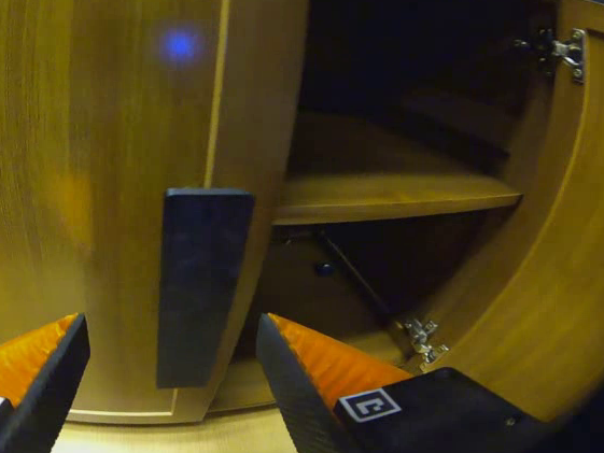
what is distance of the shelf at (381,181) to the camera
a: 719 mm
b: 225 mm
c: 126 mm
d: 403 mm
b
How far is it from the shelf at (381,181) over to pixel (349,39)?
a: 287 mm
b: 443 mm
a
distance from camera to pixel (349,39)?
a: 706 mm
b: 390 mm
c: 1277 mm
b
